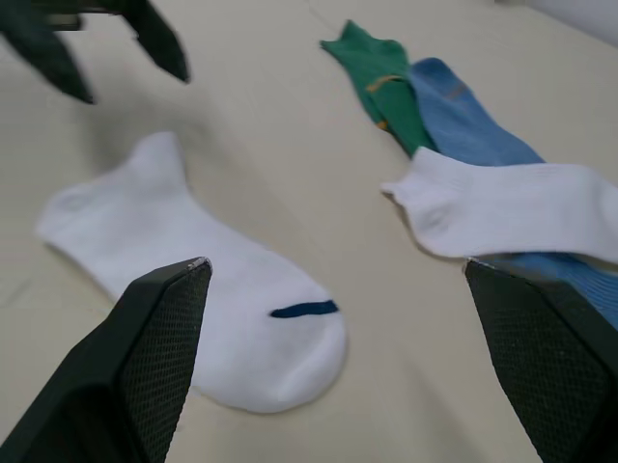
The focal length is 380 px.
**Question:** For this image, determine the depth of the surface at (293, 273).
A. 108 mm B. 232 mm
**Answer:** B.

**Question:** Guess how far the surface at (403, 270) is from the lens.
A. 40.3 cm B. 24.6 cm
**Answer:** B.

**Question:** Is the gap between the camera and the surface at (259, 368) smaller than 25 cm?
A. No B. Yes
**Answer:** B.

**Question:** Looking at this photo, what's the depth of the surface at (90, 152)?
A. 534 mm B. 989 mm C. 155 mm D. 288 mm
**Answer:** D.

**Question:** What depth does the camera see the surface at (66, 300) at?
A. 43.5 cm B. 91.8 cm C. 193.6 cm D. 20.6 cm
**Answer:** D.

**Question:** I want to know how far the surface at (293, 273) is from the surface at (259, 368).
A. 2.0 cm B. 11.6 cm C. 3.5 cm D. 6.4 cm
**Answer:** D.

